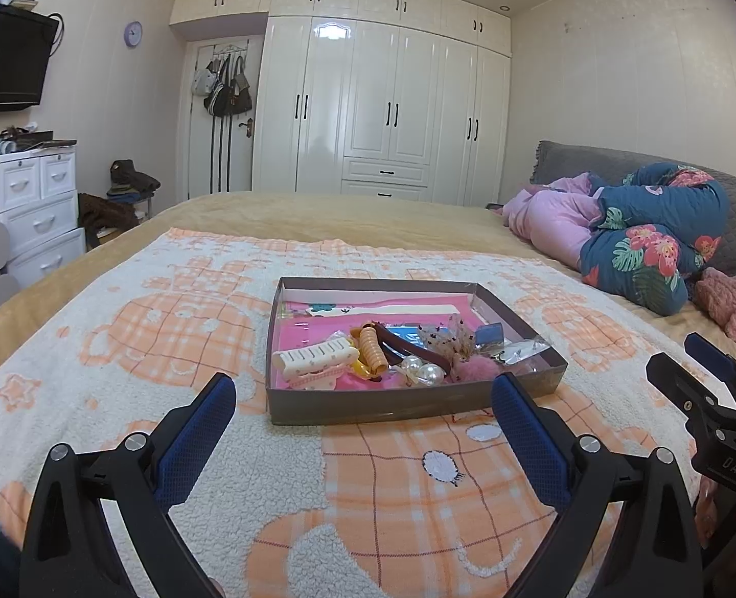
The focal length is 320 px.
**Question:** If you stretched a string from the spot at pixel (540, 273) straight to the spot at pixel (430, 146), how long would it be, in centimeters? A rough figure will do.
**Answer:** Roughly 233 centimeters in a straight line.

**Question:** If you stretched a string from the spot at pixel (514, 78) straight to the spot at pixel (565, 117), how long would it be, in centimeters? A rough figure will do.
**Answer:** Roughly 90 centimeters in a straight line.

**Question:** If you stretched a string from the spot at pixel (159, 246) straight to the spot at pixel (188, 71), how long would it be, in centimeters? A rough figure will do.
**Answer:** Roughly 320 centimeters in a straight line.

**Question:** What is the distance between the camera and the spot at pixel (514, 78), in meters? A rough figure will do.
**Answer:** Roughly 2.31 meters.

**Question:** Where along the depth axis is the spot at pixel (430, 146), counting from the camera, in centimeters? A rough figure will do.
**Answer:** Close to 261 centimeters.

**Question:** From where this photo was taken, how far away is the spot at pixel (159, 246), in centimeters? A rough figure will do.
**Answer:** It's roughly 58 centimeters from the lens.

